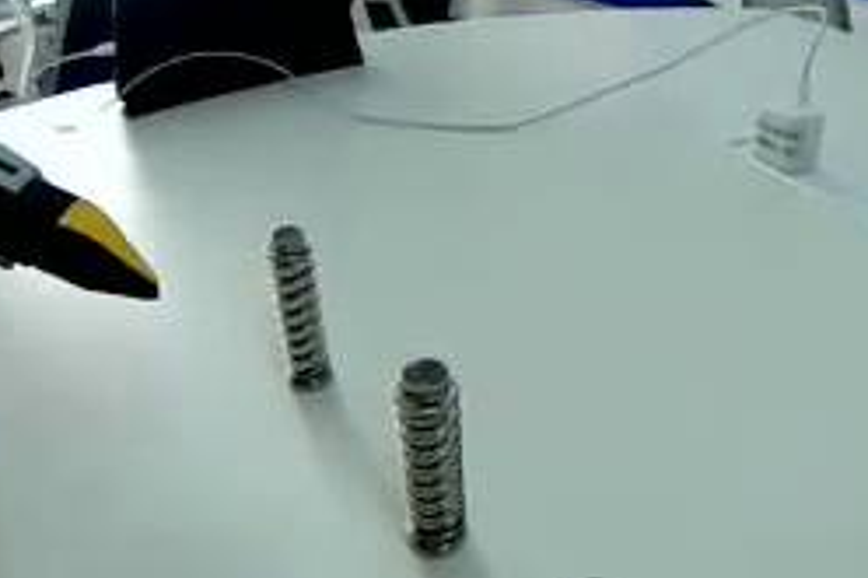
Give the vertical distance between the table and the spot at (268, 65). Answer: approx. 1.6 cm
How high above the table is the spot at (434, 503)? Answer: approx. 1.8 cm
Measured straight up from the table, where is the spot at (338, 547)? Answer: approx. 0.0 cm
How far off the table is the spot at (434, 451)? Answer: approx. 3.7 cm
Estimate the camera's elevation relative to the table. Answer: approx. 16.1 cm
